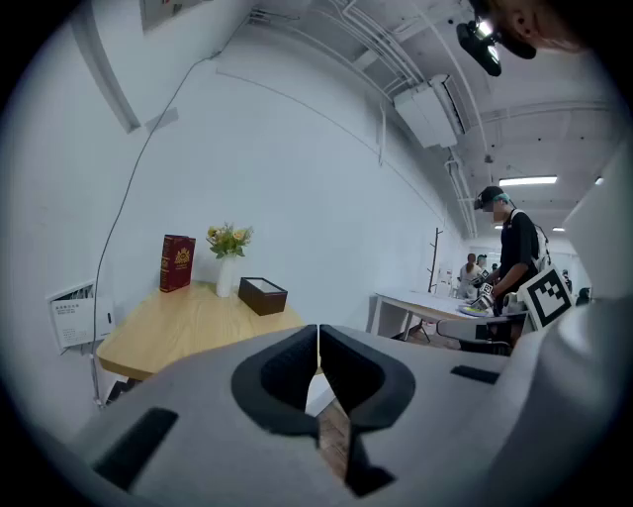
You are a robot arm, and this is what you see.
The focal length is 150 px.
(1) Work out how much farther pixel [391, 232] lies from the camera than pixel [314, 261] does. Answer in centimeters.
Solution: Approx. 47.8 cm
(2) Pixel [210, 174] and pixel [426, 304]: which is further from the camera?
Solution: Pixel [426, 304]
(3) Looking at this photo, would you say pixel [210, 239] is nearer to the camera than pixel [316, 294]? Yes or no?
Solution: Yes
